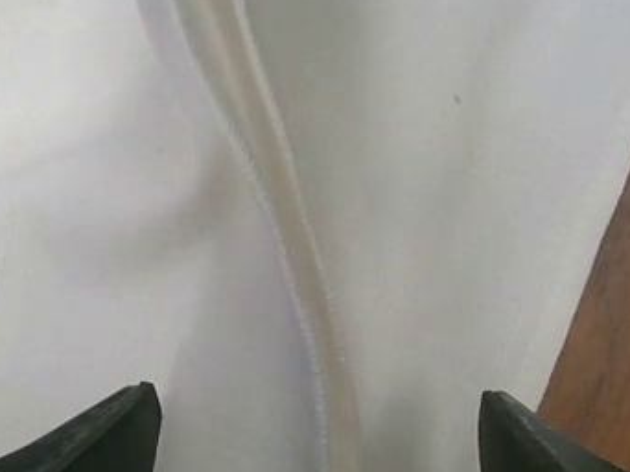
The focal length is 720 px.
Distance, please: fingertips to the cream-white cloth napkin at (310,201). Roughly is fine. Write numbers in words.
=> Six centimetres.
